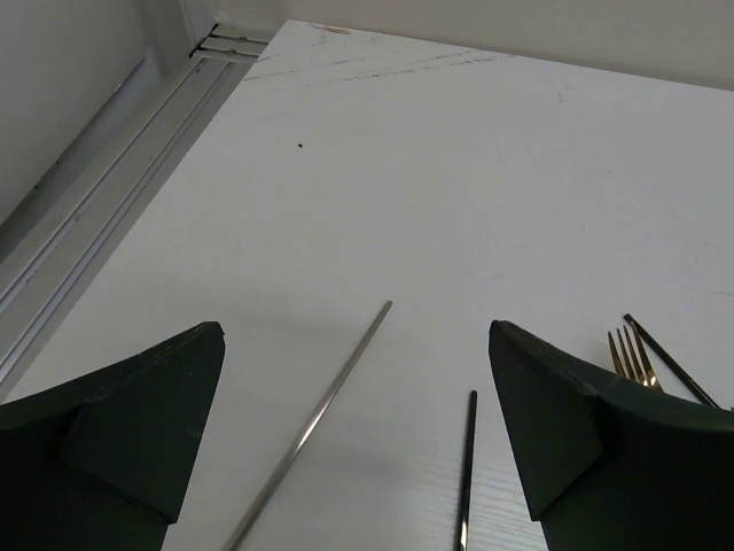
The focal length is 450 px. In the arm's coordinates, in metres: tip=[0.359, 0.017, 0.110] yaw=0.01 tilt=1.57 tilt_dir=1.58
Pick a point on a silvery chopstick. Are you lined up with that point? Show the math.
Silvery chopstick: pixel (315, 419)
Going straight down, the gripper lands at: (348, 438)
Gap right in the image ≈ -0.017 m
Gap up in the image ≈ 0.009 m
Image right, in the arm's axes = (cos(yaw), sin(yaw)) = (cos(0.01), sin(0.01)) = (1.000, 0.010)
Image up, in the arm's axes = (-sin(yaw), cos(yaw)) = (-0.010, 1.000)
Move = gap right × image right + gap up × image up = -0.017 × (1.000, 0.010) + 0.009 × (-0.010, 1.000) = (-0.017, 0.009) m
New position = tip + move = (0.359, 0.017) + (-0.017, 0.009) = (0.342, 0.026) m
Length of the move = √((-0.017)² + 0.009²) = 0.019 m
Lined up (within 0.02 m)? 0.019 < 0.02, so yes
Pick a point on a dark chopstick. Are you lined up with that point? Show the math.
Dark chopstick: pixel (468, 470)
Going straight down, the gripper lands at: (348, 438)
Gap right in the image ≈ 0.060 m
Gap up in the image ≈ -0.016 m
Image right, in the arm's axes = (cos(yaw), sin(yaw)) = (cos(0.01), sin(0.01)) = (1.000, 0.010)
Image up, in the arm's axes = (-sin(yaw), cos(yaw)) = (-0.010, 1.000)
Move = gap right × image right + gap up × image up = 0.060 × (1.000, 0.010) + (-0.016) × (-0.010, 1.000) = (0.060, -0.015) m
New position = tip + move = (0.359, 0.017) + (0.060, -0.015) = (0.419, 0.002) m
Length of the move = √(0.060² + (-0.015)²) = 0.062 m
Lined up (within 0.02 m)? 0.062 ≥ 0.02, so no
